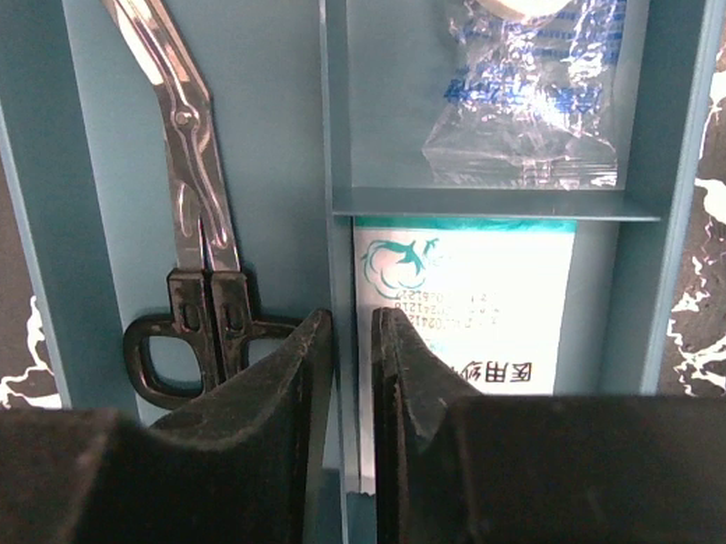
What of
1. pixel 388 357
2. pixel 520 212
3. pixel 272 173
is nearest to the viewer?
pixel 388 357

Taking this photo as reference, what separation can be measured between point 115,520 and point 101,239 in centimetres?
14.4

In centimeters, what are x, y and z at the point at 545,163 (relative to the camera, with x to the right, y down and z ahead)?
(4.6, -2.8, 13.7)

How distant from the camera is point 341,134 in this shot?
0.438 ft

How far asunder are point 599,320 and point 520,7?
0.290 feet

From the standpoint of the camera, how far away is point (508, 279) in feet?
0.499

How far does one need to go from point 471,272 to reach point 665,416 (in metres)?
0.120

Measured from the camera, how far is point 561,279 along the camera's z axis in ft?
0.494

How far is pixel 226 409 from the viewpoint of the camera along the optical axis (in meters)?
0.079

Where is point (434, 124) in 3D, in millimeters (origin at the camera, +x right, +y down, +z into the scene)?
(18, -38, 139)

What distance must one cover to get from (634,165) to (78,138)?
14.6cm

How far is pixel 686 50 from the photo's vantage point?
0.107m

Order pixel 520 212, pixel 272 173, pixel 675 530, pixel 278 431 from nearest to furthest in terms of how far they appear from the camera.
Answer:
1. pixel 675 530
2. pixel 278 431
3. pixel 520 212
4. pixel 272 173

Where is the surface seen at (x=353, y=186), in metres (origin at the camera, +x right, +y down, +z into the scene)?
(-0.002, -0.023, 0.148)

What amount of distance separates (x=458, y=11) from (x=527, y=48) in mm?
20

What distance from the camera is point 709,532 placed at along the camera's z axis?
0.029 metres

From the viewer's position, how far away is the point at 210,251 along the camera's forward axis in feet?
0.523

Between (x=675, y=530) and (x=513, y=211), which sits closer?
(x=675, y=530)

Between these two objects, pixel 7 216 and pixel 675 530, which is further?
pixel 7 216

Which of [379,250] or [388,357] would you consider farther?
[379,250]

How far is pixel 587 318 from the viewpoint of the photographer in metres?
0.155

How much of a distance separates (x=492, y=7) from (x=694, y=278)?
91mm

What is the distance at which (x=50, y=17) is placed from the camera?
138 millimetres
